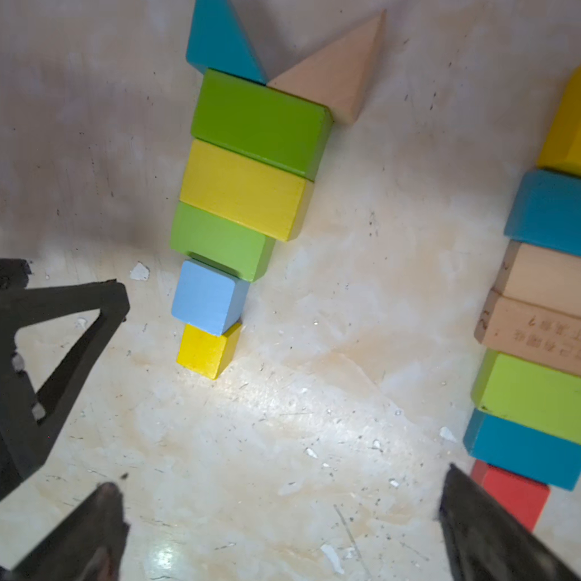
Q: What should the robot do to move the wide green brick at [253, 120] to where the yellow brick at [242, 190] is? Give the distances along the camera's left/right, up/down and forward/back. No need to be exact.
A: 1 cm left, 3 cm down, 1 cm forward
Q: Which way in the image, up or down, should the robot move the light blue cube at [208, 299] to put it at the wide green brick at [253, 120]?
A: up
